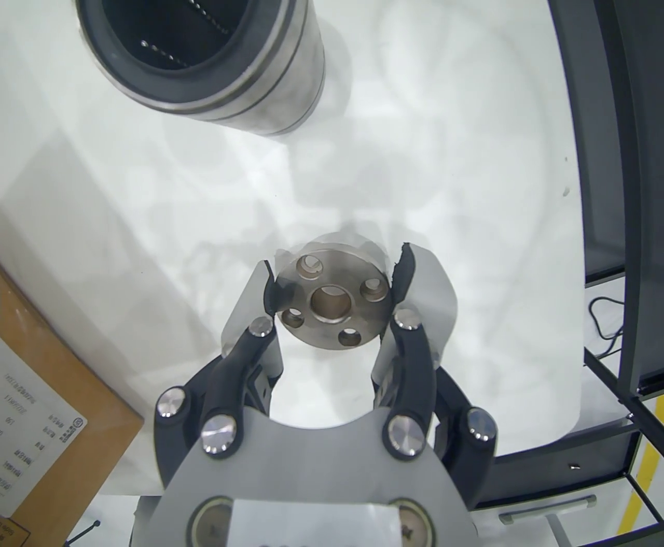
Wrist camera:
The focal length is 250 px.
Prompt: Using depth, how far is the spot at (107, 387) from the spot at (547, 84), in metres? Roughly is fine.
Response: They're about 0.35 m apart.

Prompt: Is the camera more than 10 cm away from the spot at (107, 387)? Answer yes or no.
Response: yes

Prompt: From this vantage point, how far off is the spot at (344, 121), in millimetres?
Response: 107 mm, roughly.

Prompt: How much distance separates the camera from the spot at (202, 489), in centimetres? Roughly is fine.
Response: Roughly 5 cm from the viewpoint.

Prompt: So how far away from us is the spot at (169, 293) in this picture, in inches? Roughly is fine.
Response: The camera is 6 in from the spot at (169, 293).

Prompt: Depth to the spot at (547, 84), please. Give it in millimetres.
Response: Somewhere near 93 mm.

